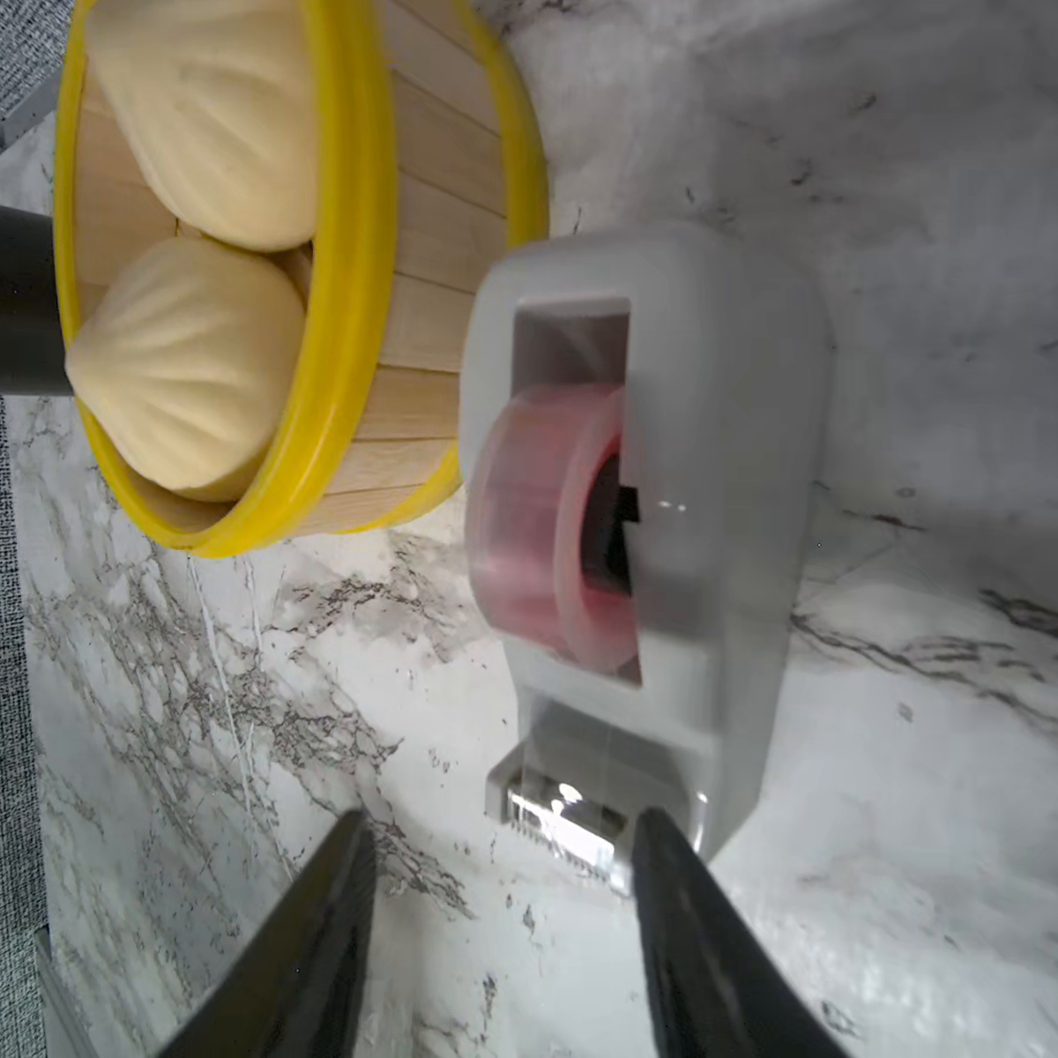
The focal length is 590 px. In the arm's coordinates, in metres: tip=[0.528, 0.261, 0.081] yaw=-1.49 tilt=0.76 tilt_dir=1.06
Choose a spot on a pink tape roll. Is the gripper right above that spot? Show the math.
Pink tape roll: at (540, 523)
Going straight down, the gripper lands at: (595, 783)
Gap right in the picture ≈ 0.004 m
Gap up in the picture ≈ 0.050 m
Picture right, in the arm's axes = (cos(yaw), sin(yaw)) = (cos(-1.49), sin(-1.49)) = (0.081, -0.997)
Picture up, in the arm's axes = (-sin(yaw), cos(yaw)) = (0.997, 0.081)
Move = gap right * picture right + gap up * picture up = 0.004 * (0.081, -0.997) + 0.050 * (0.997, 0.081) = (0.050, 0.000) m
Target = tip + move = (0.528, 0.261) + (0.050, 0.000) = (0.578, 0.261) m
Distance to move = sqrt(0.050^2 + 0.000^2) = 0.050 m
Lined up (within 0.02 m)? 0.050 >= 0.02, so no
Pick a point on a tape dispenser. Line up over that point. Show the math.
Tape dispenser: at (733, 459)
Going straight down, the gripper lands at: (595, 783)
Gap right in the picture ≈ 0.027 m
Gap up in the picture ≈ 0.059 m
Picture right, in the arm's axes = (cos(yaw), sin(yaw)) = (cos(-1.49), sin(-1.49)) = (0.081, -0.997)
Picture up, in the arm's axes = (-sin(yaw), cos(yaw)) = (0.997, 0.081)
Move = gap right * picture right + gap up * picture up = 0.027 * (0.081, -0.997) + 0.059 * (0.997, 0.081) = (0.061, -0.022) m
Target = tip + move = (0.528, 0.261) + (0.061, -0.022) = (0.589, 0.239) m
Distance to move = sqrt(0.061^2 + (-0.022)^2) = 0.065 m
Lined up already (within 0.02 m)? 0.065 >= 0.02, so no
